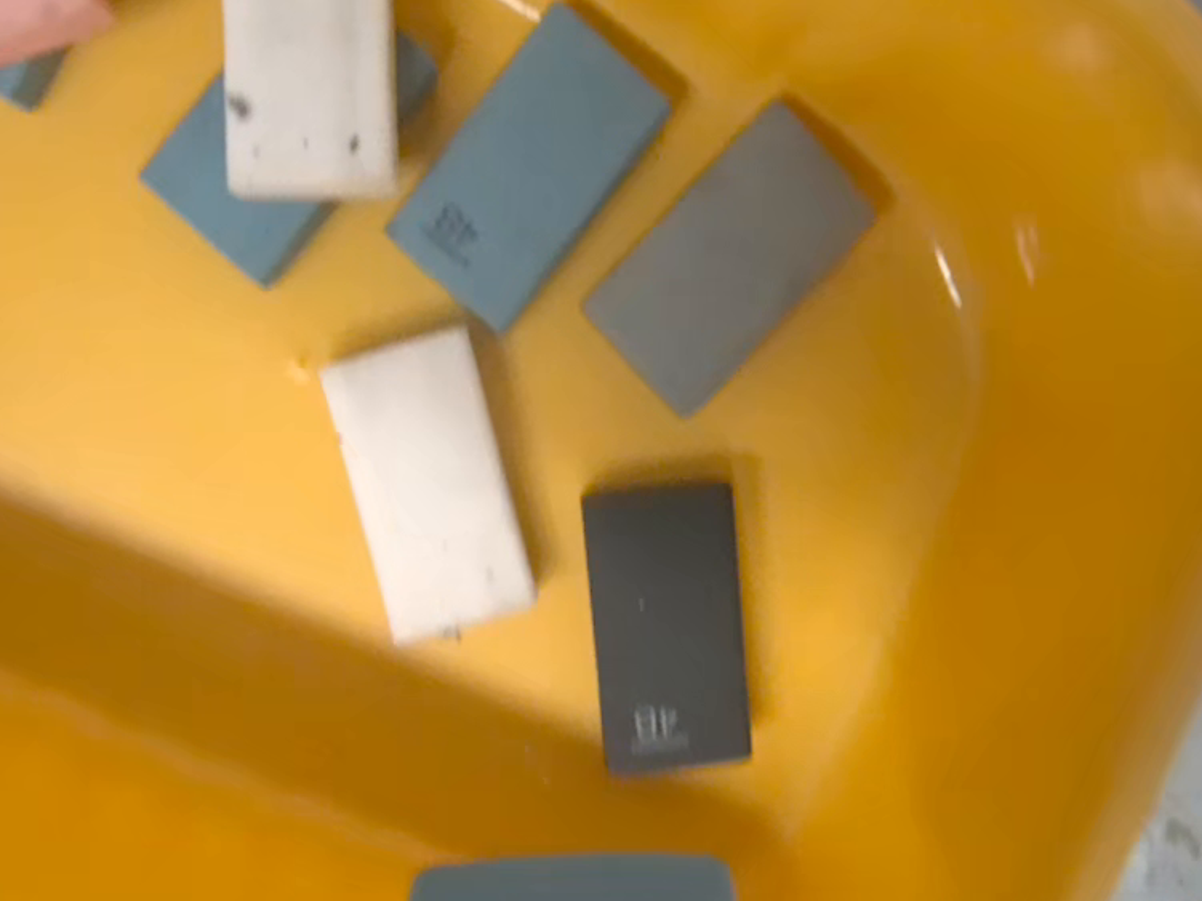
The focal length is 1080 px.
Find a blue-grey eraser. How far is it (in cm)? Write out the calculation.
Position in the image: (564, 120)
Edge pixels: (441, 283), (618, 52)
Span in pixels = √((618 − 441)² + (283 − 52)²) = 291 px
Physical span ≈ 4.4 cm
Depth = focal length × physical span / span in pixels = 1080 × 4.4 / 291 = 16.3 cm
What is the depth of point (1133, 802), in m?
0.13
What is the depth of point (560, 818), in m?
0.19
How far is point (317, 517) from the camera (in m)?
0.18
